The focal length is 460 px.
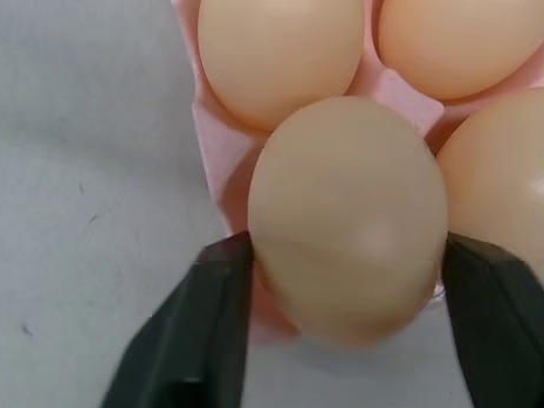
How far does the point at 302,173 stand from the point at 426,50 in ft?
0.14

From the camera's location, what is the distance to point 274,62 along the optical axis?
91 millimetres

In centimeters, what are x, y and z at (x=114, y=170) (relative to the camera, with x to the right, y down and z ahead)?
(-4.4, -0.9, 13.1)

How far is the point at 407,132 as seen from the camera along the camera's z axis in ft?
0.29

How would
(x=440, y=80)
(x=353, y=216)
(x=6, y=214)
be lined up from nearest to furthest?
(x=353, y=216) < (x=440, y=80) < (x=6, y=214)

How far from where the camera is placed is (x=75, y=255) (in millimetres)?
130

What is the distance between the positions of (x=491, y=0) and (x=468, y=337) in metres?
0.07

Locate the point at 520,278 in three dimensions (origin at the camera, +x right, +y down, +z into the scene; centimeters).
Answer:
(4.1, 1.2, 7.3)

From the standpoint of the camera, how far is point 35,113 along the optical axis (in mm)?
129

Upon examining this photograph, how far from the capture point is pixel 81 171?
130mm

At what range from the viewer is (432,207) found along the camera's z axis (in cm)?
8.7

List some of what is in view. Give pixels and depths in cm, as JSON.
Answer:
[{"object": "egg", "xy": [346, 218], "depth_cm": 8.2}]

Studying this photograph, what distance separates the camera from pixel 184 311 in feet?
0.23

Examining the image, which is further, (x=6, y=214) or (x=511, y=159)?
(x=6, y=214)

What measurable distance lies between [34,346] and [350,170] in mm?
101

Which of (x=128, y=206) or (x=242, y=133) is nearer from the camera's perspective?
(x=242, y=133)

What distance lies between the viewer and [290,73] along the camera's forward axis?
9.3 centimetres

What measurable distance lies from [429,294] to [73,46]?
11.4 centimetres
